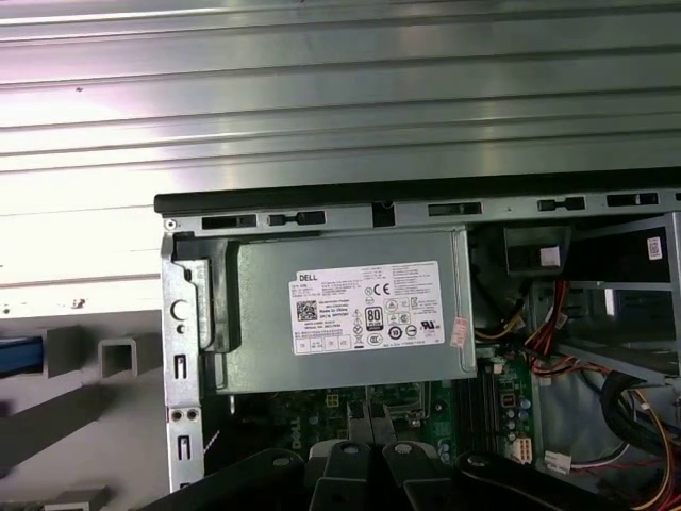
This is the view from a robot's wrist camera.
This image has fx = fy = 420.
<question>In terms of depth, which comes first from the camera: the point at [210, 306] or the grey fixture blocks at [118, 358]?</question>
<answer>the point at [210, 306]</answer>
<question>From the camera, how far is the disk at [19, 358]?</question>
<answer>30.3 cm</answer>
<question>which of the point at [657, 412] and the point at [288, 359] does the camera see from farther away</question>
<answer>the point at [657, 412]</answer>
